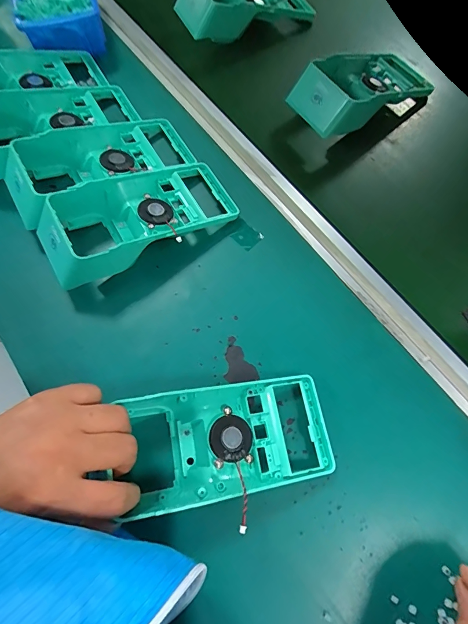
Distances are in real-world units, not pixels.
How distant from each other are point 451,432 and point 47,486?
31.3 cm

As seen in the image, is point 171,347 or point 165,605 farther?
point 171,347

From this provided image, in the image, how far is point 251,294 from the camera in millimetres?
350

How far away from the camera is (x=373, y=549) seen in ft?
0.90

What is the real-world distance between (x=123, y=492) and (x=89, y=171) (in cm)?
32.9

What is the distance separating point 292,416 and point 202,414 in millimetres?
80

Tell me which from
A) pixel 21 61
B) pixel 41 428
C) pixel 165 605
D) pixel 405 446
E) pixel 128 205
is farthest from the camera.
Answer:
pixel 21 61

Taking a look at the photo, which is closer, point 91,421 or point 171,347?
point 91,421

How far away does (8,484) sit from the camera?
20.4cm

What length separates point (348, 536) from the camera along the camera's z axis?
278 millimetres

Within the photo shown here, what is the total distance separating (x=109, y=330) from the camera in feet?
1.12

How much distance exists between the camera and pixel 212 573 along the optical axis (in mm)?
264

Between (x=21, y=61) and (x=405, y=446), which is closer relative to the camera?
(x=405, y=446)

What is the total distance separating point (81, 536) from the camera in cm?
18.7

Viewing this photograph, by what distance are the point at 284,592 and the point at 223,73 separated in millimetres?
551

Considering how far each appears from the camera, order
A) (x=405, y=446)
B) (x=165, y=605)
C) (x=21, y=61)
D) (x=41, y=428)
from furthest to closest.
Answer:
(x=21, y=61) > (x=405, y=446) > (x=41, y=428) > (x=165, y=605)

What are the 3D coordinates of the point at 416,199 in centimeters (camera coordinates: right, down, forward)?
(21.5, -13.3, 41.8)

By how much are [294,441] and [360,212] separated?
0.28 meters

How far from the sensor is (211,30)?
0.46m

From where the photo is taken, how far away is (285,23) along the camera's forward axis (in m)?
0.49

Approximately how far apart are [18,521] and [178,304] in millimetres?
212

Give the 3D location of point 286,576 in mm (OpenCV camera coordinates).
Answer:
(40, 200, 269)

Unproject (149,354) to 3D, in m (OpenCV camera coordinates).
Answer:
(-0.079, 0.040, 0.332)
